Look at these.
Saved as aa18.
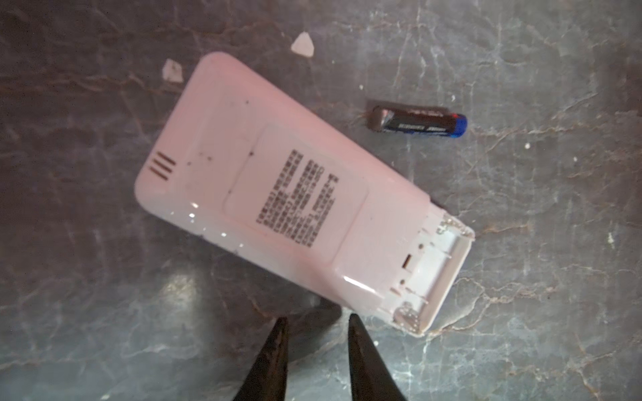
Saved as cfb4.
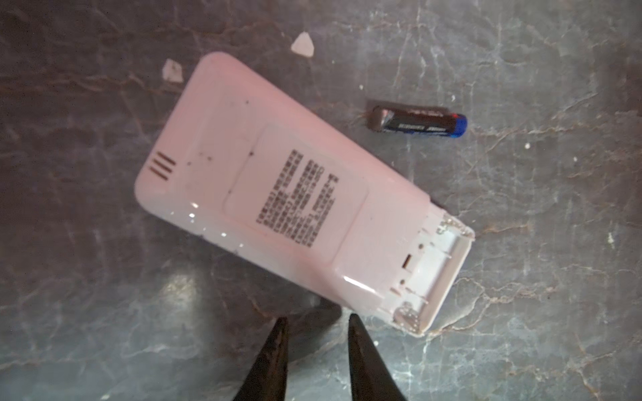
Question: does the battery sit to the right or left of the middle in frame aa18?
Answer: Right

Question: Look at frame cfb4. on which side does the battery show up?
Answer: Right

